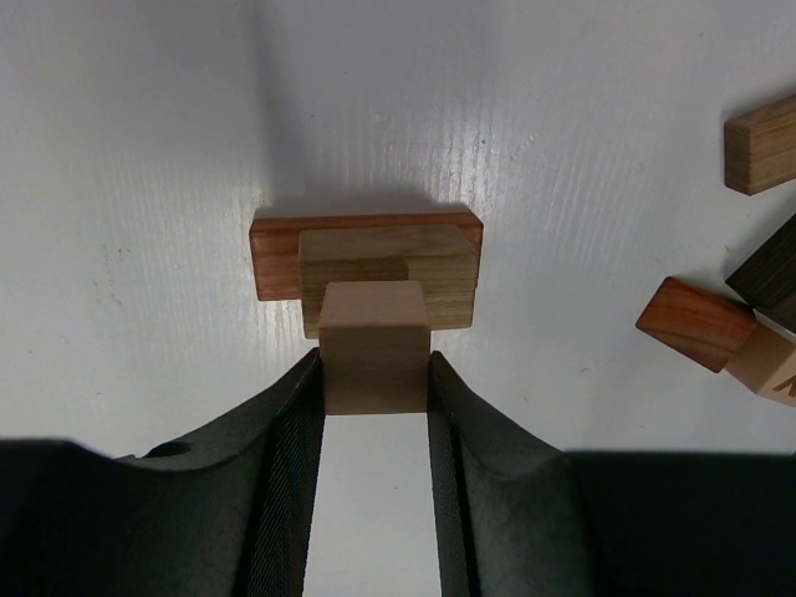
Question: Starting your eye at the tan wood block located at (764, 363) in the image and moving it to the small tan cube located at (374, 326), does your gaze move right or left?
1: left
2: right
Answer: 1

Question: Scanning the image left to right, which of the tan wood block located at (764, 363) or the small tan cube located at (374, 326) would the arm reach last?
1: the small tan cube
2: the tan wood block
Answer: 2

